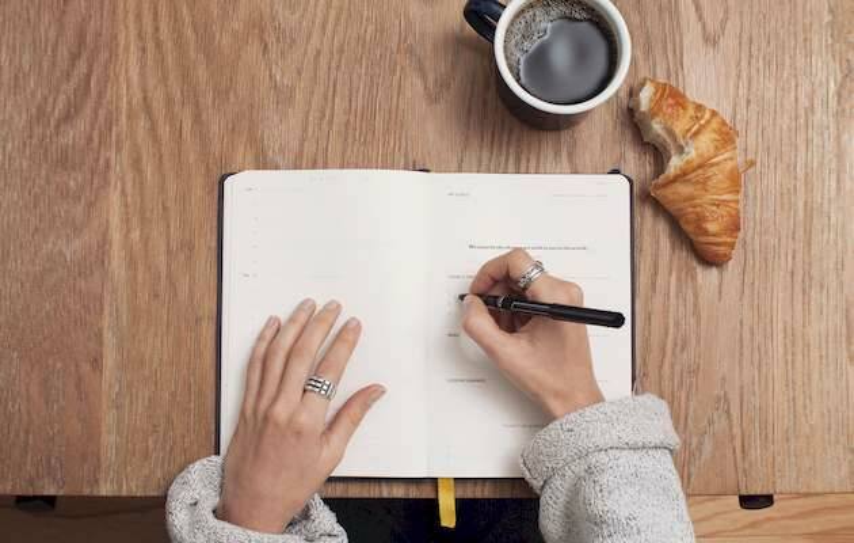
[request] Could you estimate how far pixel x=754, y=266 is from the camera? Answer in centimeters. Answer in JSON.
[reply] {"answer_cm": 74}
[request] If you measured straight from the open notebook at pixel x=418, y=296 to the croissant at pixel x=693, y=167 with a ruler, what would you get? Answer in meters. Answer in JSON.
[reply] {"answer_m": 0.21}
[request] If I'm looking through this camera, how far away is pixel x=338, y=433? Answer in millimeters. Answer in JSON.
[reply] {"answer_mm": 705}
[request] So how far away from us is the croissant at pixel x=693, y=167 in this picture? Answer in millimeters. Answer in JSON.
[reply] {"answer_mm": 708}
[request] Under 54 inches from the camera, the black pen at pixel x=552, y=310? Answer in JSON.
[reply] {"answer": true}
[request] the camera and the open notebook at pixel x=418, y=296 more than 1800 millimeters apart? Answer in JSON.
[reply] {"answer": false}
